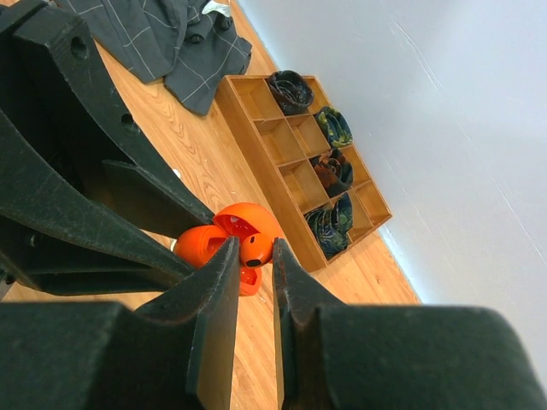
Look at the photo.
**Guess how far pixel 496,123 is from the lens.
a) 15 in b) 22 in**
b)

**From this vantage point, how far off is pixel 191,205?
a) 6 in b) 25 in c) 12 in**
a)

**Depth estimate for pixel 184,238, please.
a) 10 in b) 6 in**
b)

**Check the photo: how much farther is pixel 330,152 than pixel 336,355?
a) 22 in b) 47 in**
a)

**camera to pixel 264,279 distance pls
a) 30 in b) 19 in c) 12 in d) 48 in**
b)

**What distance is there between pixel 330,152 and pixel 264,279?
a) 14 in b) 10 in**
b)

**What's the length of the vector from pixel 336,355 to pixel 184,238?
a) 22 in b) 5 in c) 2 in d) 11 in**
b)

**Is pixel 437,28 less than 11 in away from where the picture was taken?
a) No b) Yes**
a)

